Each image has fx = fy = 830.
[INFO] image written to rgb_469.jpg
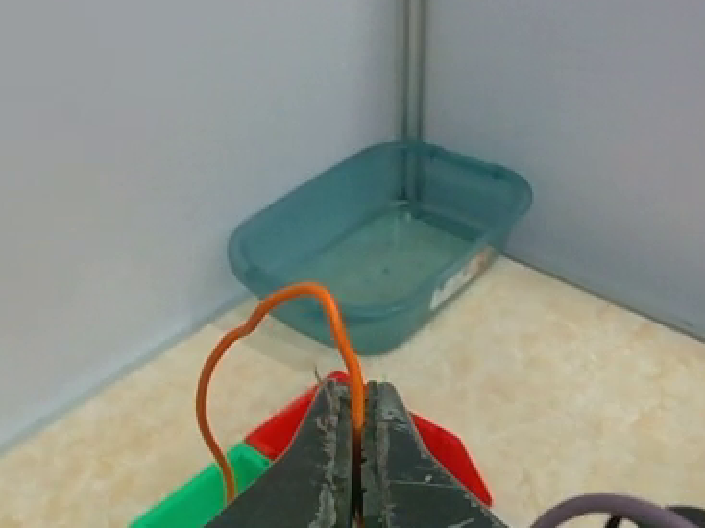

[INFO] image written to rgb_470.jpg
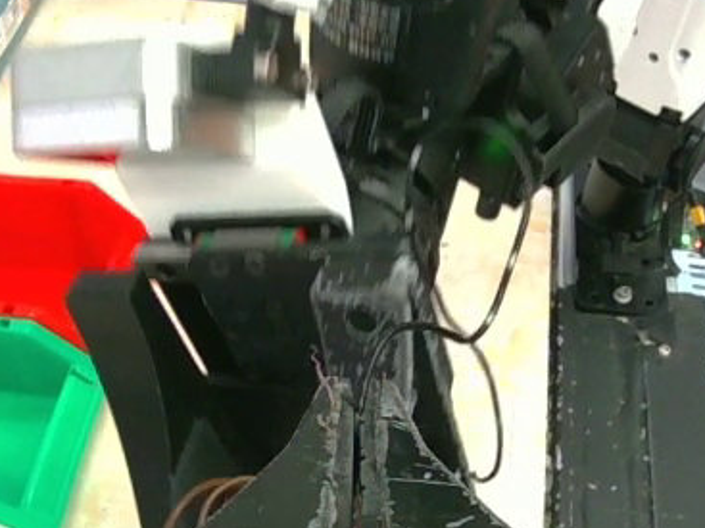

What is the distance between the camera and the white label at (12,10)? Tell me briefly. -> 76.8 centimetres from the camera.
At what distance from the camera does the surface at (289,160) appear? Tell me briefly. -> The camera is 19.0 centimetres from the surface at (289,160).
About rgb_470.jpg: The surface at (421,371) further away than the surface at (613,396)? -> no
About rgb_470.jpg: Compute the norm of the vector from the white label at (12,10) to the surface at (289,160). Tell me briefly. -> They're about 68.3 centimetres apart.
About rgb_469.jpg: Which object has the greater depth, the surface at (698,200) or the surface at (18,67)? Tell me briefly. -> My answer is the surface at (698,200).
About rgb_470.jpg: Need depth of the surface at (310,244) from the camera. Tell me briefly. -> It's about 20.1 centimetres away.
